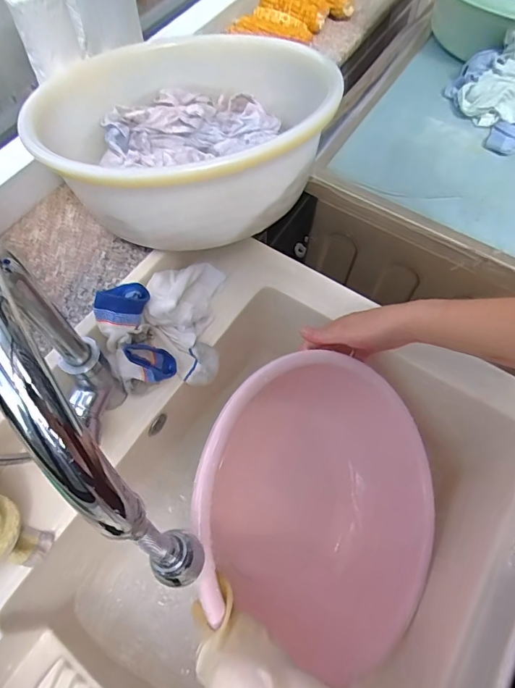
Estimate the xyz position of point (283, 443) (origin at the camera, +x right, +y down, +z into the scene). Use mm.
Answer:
(33, 125, 561)

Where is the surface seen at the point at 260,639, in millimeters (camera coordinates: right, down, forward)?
(2, 240, 362)

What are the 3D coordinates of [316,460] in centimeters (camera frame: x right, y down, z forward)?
(7.4, 14.7, 56.1)

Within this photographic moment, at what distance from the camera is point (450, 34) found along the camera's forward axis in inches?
27.45

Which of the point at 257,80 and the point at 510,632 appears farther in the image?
the point at 257,80

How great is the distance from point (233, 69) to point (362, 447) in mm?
549

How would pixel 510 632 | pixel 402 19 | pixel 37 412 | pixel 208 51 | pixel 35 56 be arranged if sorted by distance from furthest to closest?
pixel 402 19, pixel 208 51, pixel 35 56, pixel 510 632, pixel 37 412

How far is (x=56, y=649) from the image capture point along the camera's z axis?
0.490 metres

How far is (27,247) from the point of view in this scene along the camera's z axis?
604mm

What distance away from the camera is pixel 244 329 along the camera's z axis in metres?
0.776

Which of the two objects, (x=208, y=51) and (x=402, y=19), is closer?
(x=208, y=51)

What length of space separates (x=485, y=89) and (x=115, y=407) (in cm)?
68.6

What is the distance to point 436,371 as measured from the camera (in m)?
0.563

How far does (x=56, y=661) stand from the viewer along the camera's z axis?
18.81 inches

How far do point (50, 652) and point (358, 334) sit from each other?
489 mm

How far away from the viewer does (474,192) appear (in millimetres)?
606

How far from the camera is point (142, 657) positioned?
547 mm

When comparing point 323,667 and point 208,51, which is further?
point 208,51

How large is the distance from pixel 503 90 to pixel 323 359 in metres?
0.491

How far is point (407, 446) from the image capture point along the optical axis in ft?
1.811

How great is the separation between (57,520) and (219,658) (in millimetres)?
235

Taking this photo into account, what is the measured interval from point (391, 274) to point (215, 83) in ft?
1.254

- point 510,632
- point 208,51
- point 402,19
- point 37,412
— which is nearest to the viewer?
point 37,412
